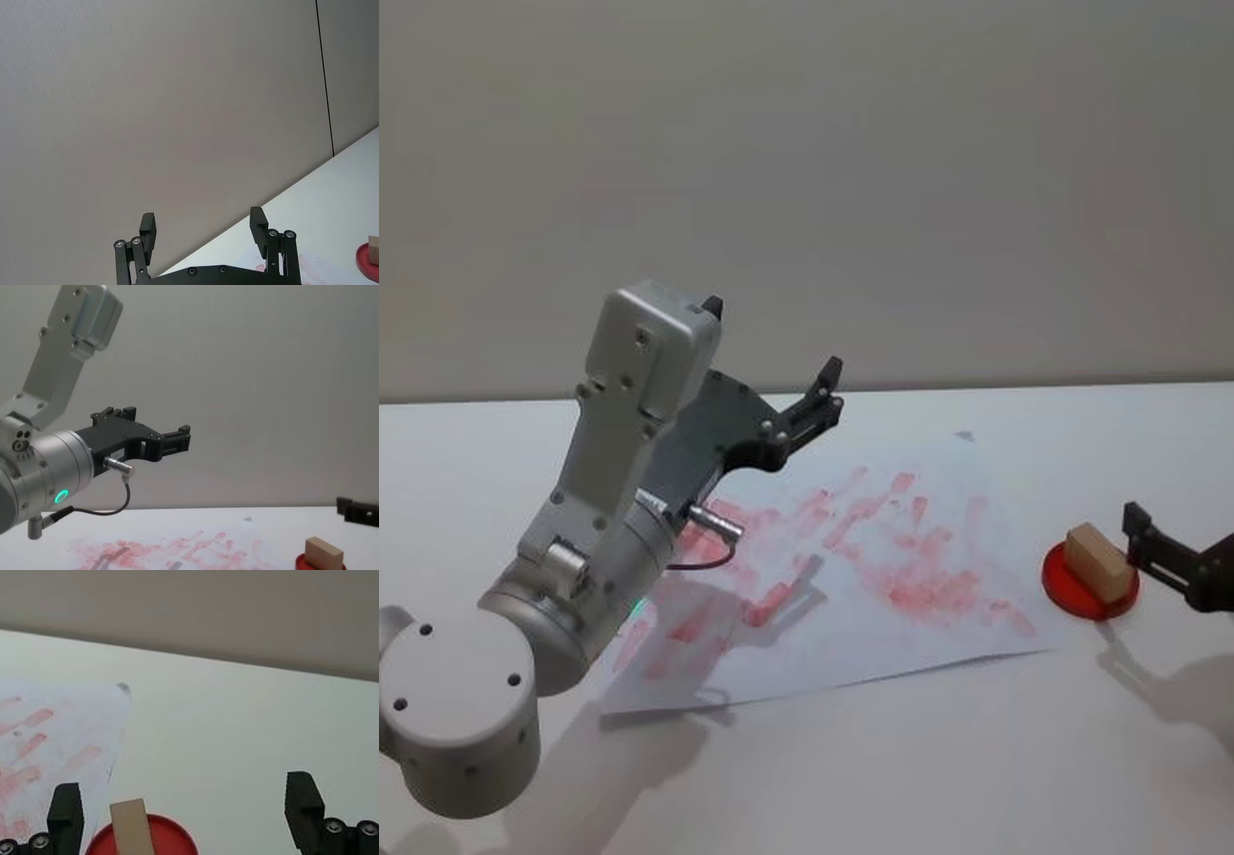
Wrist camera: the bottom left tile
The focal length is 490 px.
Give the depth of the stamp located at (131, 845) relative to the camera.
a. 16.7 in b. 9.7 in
b. 9.7 in

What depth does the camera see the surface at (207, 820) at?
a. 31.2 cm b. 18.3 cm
a. 31.2 cm

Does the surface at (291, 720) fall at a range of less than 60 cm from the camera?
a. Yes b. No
a. Yes

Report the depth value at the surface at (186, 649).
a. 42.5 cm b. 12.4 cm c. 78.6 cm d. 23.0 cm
a. 42.5 cm

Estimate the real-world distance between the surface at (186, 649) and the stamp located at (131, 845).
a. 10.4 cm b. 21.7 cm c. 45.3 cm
b. 21.7 cm

